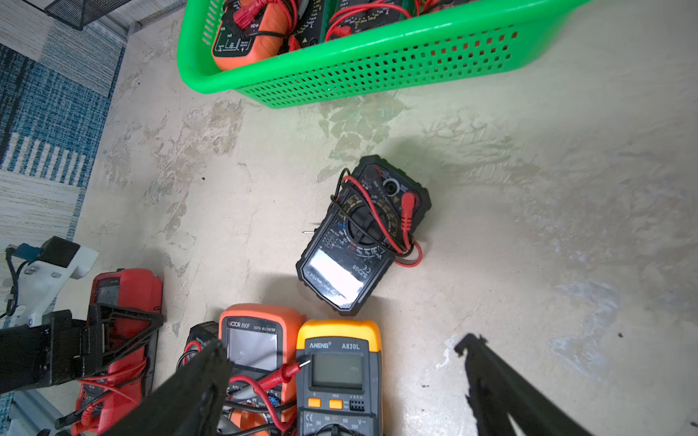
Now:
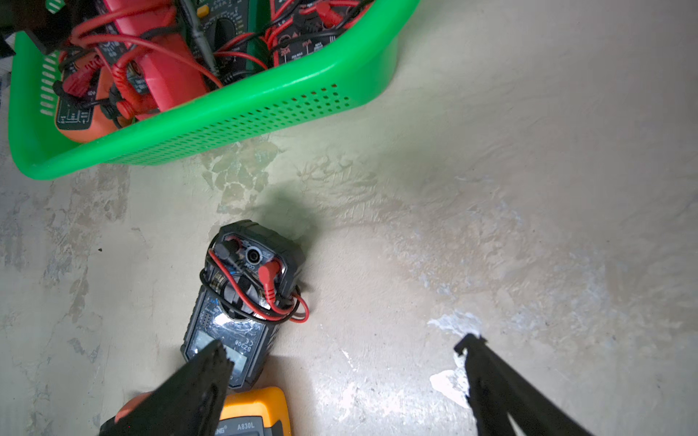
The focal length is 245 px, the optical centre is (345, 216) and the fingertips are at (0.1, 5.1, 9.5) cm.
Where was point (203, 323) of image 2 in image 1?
[325, 243]
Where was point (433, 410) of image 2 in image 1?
[550, 374]
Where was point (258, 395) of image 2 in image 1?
[364, 322]
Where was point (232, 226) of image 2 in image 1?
[374, 158]
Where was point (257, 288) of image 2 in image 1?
[387, 218]
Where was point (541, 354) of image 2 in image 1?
[693, 336]
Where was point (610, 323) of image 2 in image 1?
out of view
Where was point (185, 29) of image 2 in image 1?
out of view
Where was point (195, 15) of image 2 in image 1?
out of view
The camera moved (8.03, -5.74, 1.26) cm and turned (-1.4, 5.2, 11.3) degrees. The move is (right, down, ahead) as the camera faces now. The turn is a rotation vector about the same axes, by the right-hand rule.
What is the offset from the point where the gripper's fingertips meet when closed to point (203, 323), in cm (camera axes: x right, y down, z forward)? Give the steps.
Same point in image 1: (325, 243)
Lens distortion: small
Corrected for the turn = (325, 243) rotated by (1.4, -5.2, -11.3) degrees = (308, 243)
Shift in x = 308 - 203 = 105 px
Pixels from centre = 308 - 345 = -37 px
Depth = (focal length * move right - pixels from centre * move ahead) / shift = (245 * 8.03 - (-37) * 1.26) / 105 = (1967.35 - (-46.62)) / 105 = 2013.97 / 105 = 19.2 cm
Right of the camera ~ -11.1 cm
Down from the camera ~ 7.9 cm
From the fingertips = (right, down, depth) - fingertips = (-11.1, 7.9, 19.2) - (0.1, 5.1, 9.5) = (-11.2, 2.8, 9.7) cm
If I closed now, would that point be between the fingertips? no
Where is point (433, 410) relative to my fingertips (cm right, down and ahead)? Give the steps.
Same point in image 1: (550, 374)
Lens distortion: small
Corrected for the turn = (550, 374) rotated by (1.4, -5.2, -11.3) degrees = (536, 318)
Shift in x = 536 - 433 = 103 px
Pixels from centre = 536 - 345 = 191 px
Depth = (focal length * move right - pixels from centre * move ahead) / shift = (245 * 8.03 - 191 * 1.26) / 103 = (1967.35 - 240.66) / 103 = 1726.69 / 103 = 16.8 cm
Right of the camera ~ 6.1 cm
Down from the camera ~ 12.5 cm
From the fingertips = (right, down, depth) - fingertips = (6.1, 12.5, 16.8) - (0.1, 5.1, 9.5) = (6.0, 7.4, 7.3) cm
If I closed now, would that point be between the fingertips? no
